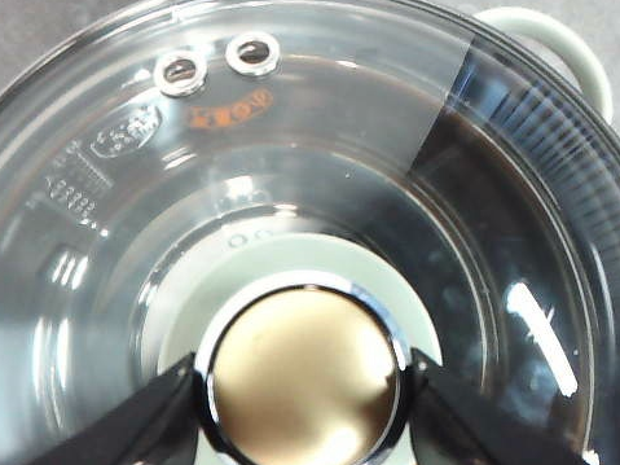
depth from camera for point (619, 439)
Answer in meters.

Approximately 0.172m

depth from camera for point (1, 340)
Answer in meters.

Approximately 0.170m

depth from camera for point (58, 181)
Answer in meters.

Approximately 0.178m

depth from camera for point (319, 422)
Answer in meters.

Approximately 0.114m

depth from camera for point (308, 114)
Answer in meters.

Approximately 0.197m

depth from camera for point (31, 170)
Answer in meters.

Approximately 0.171m

